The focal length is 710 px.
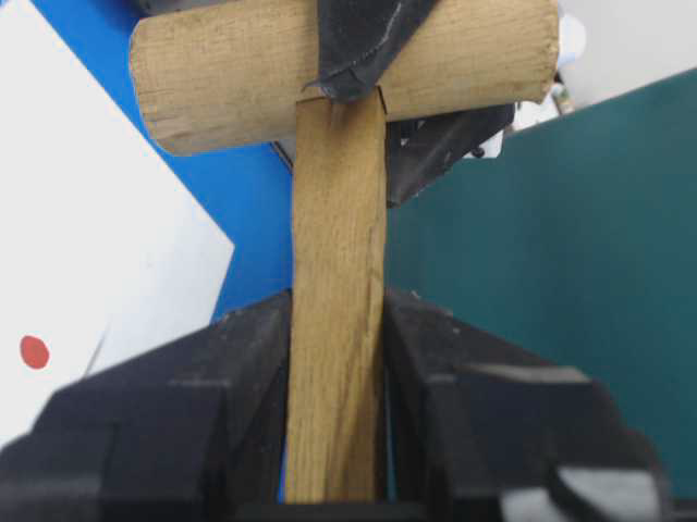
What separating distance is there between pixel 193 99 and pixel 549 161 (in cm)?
48.2

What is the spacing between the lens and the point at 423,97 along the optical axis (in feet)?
0.511

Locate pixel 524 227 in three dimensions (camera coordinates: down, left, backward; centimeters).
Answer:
(-3.4, -14.2, -55.8)

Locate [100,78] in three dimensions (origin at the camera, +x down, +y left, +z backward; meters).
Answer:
(-0.133, 0.167, -0.486)

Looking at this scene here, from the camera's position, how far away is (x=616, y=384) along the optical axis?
0.438 m

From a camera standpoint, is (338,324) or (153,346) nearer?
(338,324)

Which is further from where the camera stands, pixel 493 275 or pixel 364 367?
pixel 493 275

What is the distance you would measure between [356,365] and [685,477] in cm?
32.3

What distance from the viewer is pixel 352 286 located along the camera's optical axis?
0.138 meters

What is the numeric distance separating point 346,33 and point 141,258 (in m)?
0.365

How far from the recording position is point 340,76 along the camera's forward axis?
0.404 ft

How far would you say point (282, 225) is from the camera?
645mm

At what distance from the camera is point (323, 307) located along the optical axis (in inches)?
5.42

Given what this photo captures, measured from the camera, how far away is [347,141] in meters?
0.150

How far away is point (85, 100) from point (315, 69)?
1.170ft

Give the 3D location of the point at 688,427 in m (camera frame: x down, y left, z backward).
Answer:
(0.088, -0.194, -0.397)

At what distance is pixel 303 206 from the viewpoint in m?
0.147

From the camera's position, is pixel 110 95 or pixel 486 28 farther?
pixel 110 95

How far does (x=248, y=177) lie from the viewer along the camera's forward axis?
621 mm

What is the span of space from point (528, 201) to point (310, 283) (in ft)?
1.521

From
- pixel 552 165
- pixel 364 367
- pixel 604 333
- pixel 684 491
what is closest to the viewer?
pixel 364 367

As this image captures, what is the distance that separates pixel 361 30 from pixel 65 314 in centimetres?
30.0

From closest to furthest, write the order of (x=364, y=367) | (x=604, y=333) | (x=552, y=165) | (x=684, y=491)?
1. (x=364, y=367)
2. (x=684, y=491)
3. (x=604, y=333)
4. (x=552, y=165)
